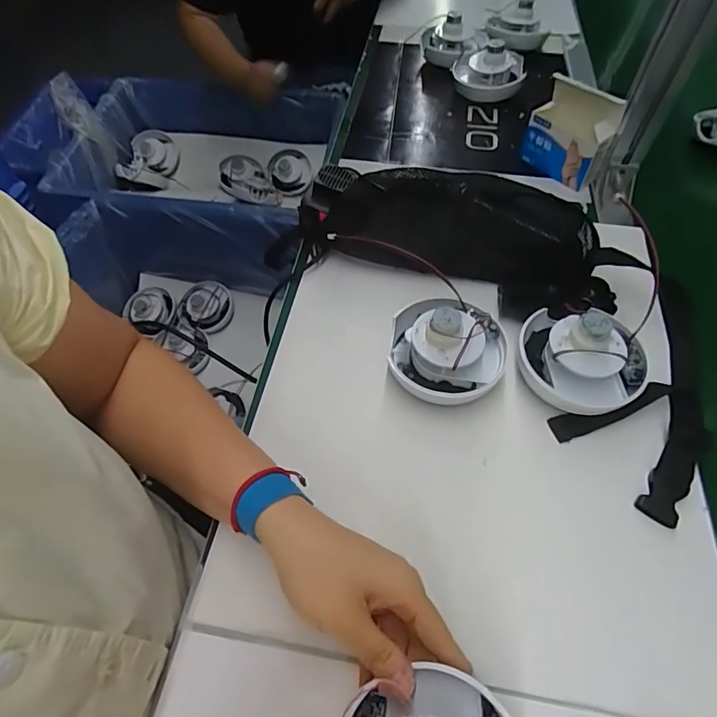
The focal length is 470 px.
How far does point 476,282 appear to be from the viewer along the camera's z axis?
1.689 ft

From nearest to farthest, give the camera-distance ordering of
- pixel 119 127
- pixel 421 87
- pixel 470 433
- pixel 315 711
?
pixel 315 711, pixel 470 433, pixel 421 87, pixel 119 127

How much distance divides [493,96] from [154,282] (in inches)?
29.29

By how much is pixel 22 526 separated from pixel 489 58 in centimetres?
80.1

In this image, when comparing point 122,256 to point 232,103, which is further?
point 232,103

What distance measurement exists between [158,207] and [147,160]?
35.7 centimetres

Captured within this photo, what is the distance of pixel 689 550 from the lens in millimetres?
357

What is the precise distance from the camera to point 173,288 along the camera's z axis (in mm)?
1029

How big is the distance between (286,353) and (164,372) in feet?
0.61

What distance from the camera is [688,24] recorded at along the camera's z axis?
1.479 feet

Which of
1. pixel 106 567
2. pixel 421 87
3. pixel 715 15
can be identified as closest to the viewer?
pixel 106 567

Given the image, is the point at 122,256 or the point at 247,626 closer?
the point at 247,626

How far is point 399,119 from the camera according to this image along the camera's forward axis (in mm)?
734

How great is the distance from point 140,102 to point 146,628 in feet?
4.10

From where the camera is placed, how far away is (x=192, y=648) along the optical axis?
1.075ft

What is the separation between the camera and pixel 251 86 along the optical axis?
0.92 metres

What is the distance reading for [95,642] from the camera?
230 mm

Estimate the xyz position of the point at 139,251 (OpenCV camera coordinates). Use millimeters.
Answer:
(-432, -210, 934)

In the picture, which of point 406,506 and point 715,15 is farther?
point 715,15

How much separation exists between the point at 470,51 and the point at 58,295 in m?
0.75

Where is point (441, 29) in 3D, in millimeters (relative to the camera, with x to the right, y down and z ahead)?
(137, -541, 777)

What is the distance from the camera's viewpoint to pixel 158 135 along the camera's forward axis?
1.16m

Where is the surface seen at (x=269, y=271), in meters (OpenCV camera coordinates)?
(-0.170, -0.167, 0.906)
